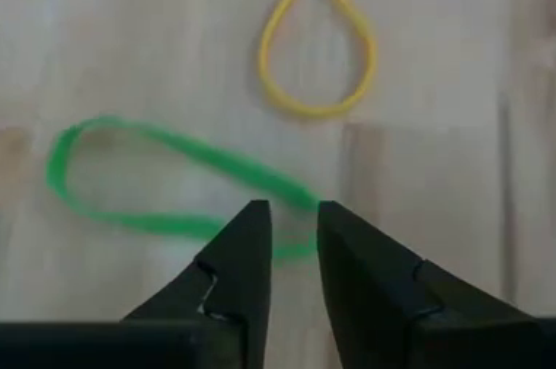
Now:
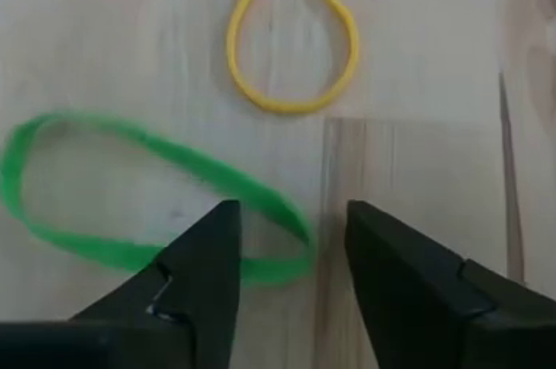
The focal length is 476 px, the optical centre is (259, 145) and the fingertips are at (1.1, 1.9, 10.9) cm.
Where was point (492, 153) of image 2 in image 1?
[489, 157]
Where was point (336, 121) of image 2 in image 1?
[354, 126]
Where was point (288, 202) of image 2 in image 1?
[311, 195]
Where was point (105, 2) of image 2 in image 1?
[153, 14]
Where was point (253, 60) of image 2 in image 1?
[283, 69]
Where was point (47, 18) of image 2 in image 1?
[101, 27]
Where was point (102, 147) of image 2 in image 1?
[141, 147]
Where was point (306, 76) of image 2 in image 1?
[329, 83]
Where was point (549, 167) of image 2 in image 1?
[540, 170]
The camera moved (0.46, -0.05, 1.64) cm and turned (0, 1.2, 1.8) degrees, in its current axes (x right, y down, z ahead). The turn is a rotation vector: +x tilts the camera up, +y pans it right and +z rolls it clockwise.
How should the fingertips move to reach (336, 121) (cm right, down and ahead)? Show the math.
Match in image 1: (354, 126)
Lens distortion: small
Without the rotation = (354, 126) rotated by (0, -1.2, -1.8) degrees = (343, 123)
Parallax in x = 343 - 336 = 7 px, too small to triangulate
Estimated depth ~ 11.6 cm
Right of the camera = (x - centre x) * depth / focal length = (336 - 259) * 11.6 / 476 = 1.9 cm
Down from the camera = (y - centre y) * depth / focal length = (121 - 145) * 11.6 / 476 = -0.6 cm
Offset = (right, down, depth) - fingertips = (1.9, -0.6, 11.6) - (1.1, 1.9, 10.9) = (0.8, -2.5, 0.7) cm
If I closed now, would that point be between the fingertips? no
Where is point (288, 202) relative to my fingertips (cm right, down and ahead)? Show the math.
Match in image 1: (311, 195)
Lens distortion: small
Without the rotation = (311, 195) rotated by (0, -1.2, -1.8) degrees = (302, 193)
Parallax in x = 302 - 288 = 14 px
Pixels from centre = 302 - 259 = 43 px
Depth = (focal length * move right - pixels from centre * move ahead) / parallax = (476 * 0.46 - 43 * 1.64) / 14 = (218.96 - 70.52) / 14 = 148.44 / 14 = 10.6 cm
Right of the camera = (x - centre x) * depth / focal length = (288 - 259) * 10.6 / 476 = 0.6 cm
Down from the camera = (y - centre y) * depth / focal length = (202 - 145) * 10.6 / 476 = 1.3 cm
Offset = (right, down, depth) - fingertips = (0.6, 1.3, 10.6) - (1.1, 1.9, 10.9) = (-0.5, -0.6, -0.3) cm
If I closed now, would that point be between the fingertips? yes
